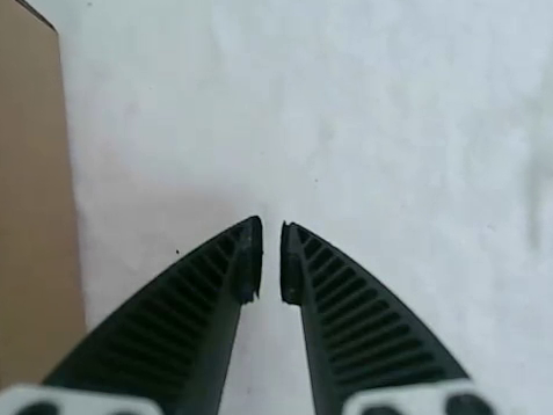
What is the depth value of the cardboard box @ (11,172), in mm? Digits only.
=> 121
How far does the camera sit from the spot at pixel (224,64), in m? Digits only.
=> 0.163
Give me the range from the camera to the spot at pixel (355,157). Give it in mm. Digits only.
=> 160
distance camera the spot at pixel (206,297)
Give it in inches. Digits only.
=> 4.3
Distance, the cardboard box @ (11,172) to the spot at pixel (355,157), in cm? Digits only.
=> 9.3
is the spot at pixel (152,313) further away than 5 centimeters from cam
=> yep
